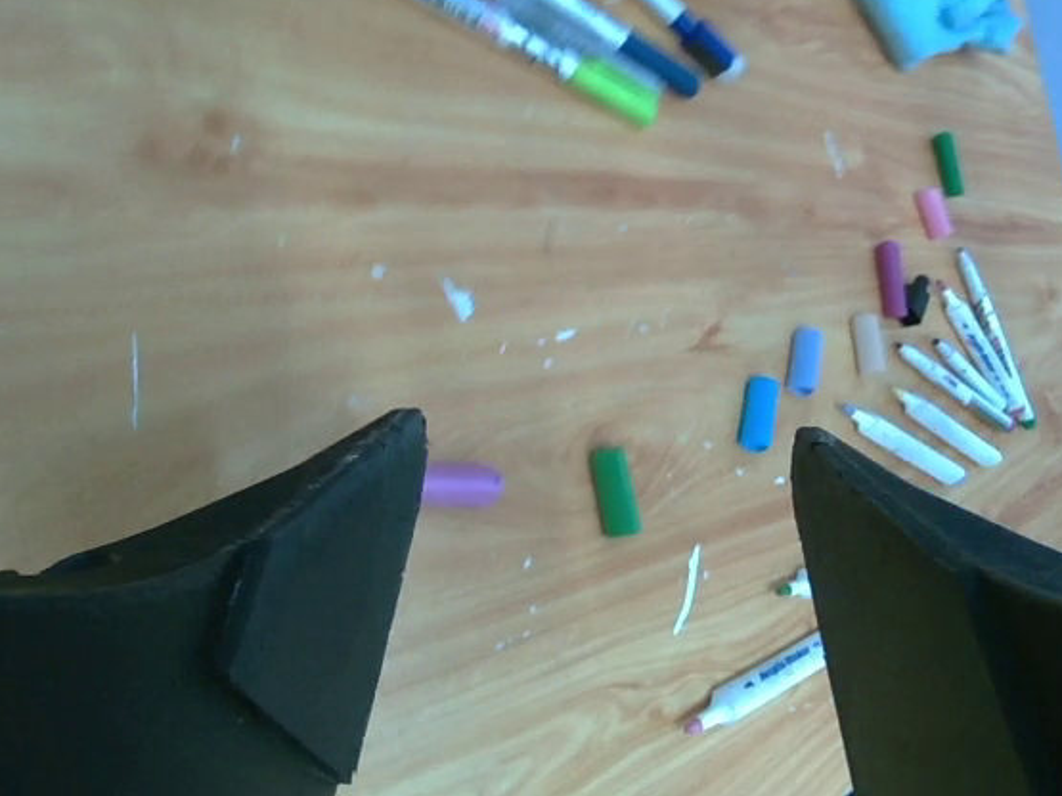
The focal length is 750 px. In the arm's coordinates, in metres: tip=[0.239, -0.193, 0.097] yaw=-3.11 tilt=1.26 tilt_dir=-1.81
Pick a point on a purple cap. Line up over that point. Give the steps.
Purple cap: pixel (450, 483)
Spot straight below the gripper: (407, 476)
Error right in the image ≈ 0.009 m
Error up in the image ≈ -0.001 m
Image right, in the arm's axes = (cos(yaw), sin(yaw)) = (cos(-3.11), sin(-3.11)) = (-1.000, -0.032)
Image up, in the arm's axes = (-sin(yaw), cos(yaw)) = (0.032, -1.000)
Move = error right · image right + error up · image up = 0.009 · (-1.000, -0.032) + (-0.001) · (0.032, -1.000) = (-0.009, 0.001) m
Goal = tip + move = (0.239, -0.193) + (-0.009, 0.001) = (0.230, -0.192) m
Length of the move = √((-0.009)² + 0.001²) = 0.009 m
Lined up to begin with (within 0.02 m)? 0.009 < 0.02, so yes
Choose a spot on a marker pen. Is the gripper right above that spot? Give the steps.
Marker pen: pixel (802, 659)
Spot straight below the gripper: (407, 476)
Error right in the image ≈ 0.174 m
Error up in the image ≈ -0.059 m
Image right, in the arm's axes = (cos(yaw), sin(yaw)) = (cos(-3.11), sin(-3.11)) = (-1.000, -0.032)
Image up, in the arm's axes = (-sin(yaw), cos(yaw)) = (0.032, -1.000)
Move = error right · image right + error up · image up = 0.174 · (-1.000, -0.032) + (-0.059) · (0.032, -1.000) = (-0.176, 0.053) m
Goal = tip + move = (0.239, -0.193) + (-0.176, 0.053) = (0.063, -0.140) m
Length of the move = √((-0.176)² + 0.053²) = 0.184 m
Lined up (within 0.02 m)? 0.184 ≥ 0.02, so no
